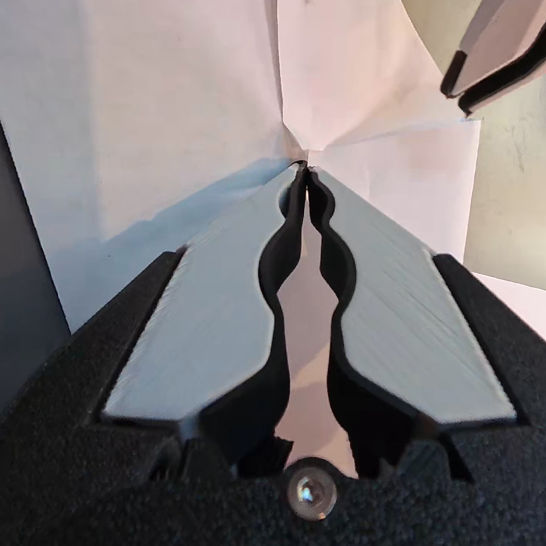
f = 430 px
Prompt: Tell me by how much the spot at pixel (194, 34) is farther from the camera than the spot at pixel (408, 340).
A: 0.02 m
B: 0.04 m
Response: B

Prompt: What is the depth value of the spot at pixel (83, 506)?
A: 0.06 m
B: 0.13 m
Response: A

Prompt: Please determine whether the spot at pixel (45, 406) is closer to the camera than the spot at pixel (68, 42).
A: Yes
B: No
Response: A

Prompt: What's the camera's distance to the spot at pixel (324, 201)?
A: 0.22 m
B: 0.12 m
Response: B

Prompt: The spot at pixel (542, 149) closer than 0.5 m to the lens?
A: Yes
B: No
Response: A

